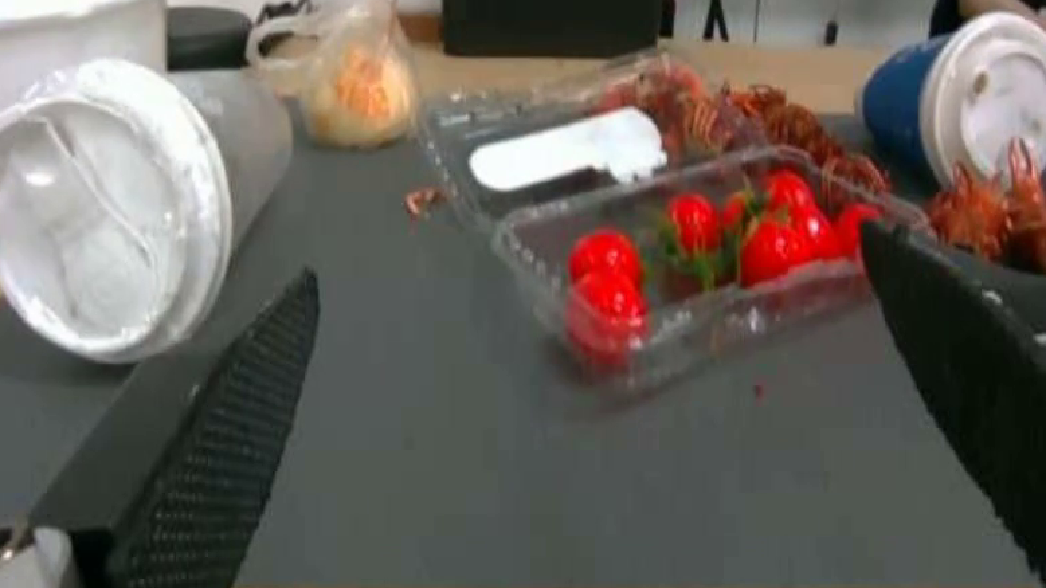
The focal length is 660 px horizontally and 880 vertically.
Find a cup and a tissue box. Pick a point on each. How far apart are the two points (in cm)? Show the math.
Cup: at (948, 100), depth ≈ 39.4 cm
Tissue box: at (528, 6), depth ≈ 67.4 cm
Offset in the image plane ≈ 27.6 cm
Depth offset = 67.4 - 39.4 = 28.0 cm
Straight-line distance = √(offset in the image plane² + depth offset²) = √(27.6² + 28.0²) = 39.3 cm
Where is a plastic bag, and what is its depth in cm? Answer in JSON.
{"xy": [353, 83], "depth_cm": 44.4}
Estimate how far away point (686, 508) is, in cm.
21.4
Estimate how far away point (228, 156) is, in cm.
28.3
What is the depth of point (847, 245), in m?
0.316
